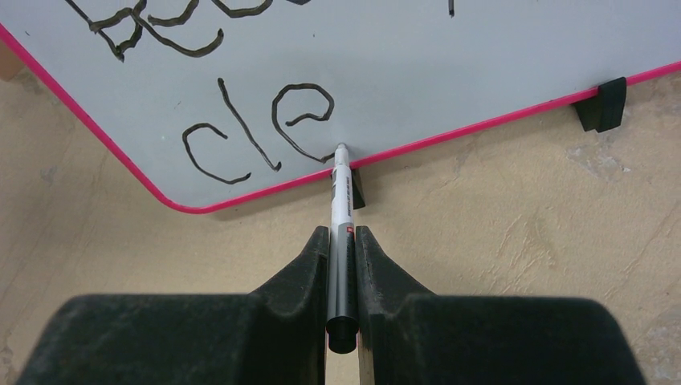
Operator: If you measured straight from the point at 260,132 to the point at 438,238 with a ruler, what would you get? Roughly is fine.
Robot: around 128 mm
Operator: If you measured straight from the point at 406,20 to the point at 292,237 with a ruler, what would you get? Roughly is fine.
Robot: around 153 mm
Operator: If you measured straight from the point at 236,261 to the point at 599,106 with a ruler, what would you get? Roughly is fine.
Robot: around 247 mm
